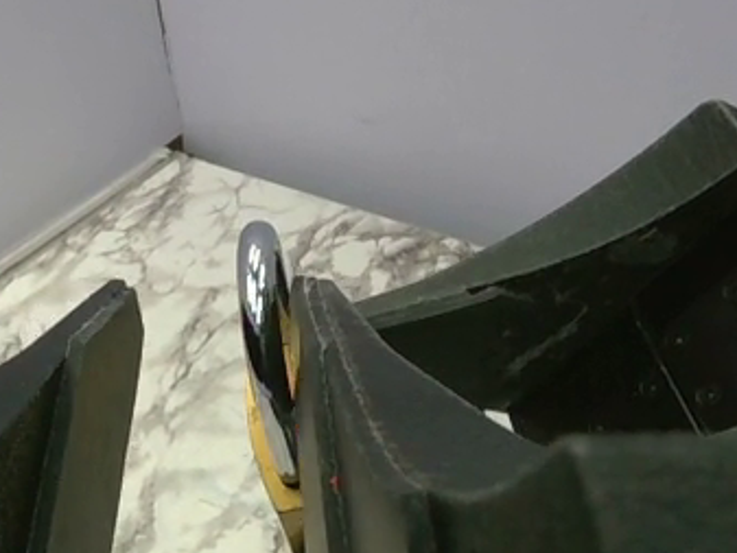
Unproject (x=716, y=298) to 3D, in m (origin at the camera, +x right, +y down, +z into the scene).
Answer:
(0.078, 0.004, 0.206)

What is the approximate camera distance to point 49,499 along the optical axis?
89 mm

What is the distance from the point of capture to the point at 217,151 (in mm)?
1001

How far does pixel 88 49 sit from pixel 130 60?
0.066 m

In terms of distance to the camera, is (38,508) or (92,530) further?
(92,530)

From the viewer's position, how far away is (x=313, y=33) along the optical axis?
2.733ft

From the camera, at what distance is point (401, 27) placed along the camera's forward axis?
0.777 metres

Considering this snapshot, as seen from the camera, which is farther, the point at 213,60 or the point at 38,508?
the point at 213,60

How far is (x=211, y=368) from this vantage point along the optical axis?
69.5 cm

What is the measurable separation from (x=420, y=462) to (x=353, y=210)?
0.798 m

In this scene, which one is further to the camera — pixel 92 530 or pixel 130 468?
pixel 130 468

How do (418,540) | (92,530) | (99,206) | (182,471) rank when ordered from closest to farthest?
(418,540), (92,530), (182,471), (99,206)

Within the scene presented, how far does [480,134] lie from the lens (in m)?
0.802

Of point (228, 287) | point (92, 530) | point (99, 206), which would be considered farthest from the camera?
point (99, 206)

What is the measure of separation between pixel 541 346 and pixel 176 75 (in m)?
0.829

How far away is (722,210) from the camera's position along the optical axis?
0.656 ft

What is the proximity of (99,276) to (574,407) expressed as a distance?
63.6 centimetres

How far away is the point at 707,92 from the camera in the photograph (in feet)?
2.222

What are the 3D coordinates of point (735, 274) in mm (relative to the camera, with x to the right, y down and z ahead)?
(81, -1, 203)

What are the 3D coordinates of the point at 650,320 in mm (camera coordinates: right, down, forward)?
(67, 10, 219)

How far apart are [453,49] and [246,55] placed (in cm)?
24.6

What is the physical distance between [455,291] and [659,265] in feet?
0.158

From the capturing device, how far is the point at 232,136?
973mm
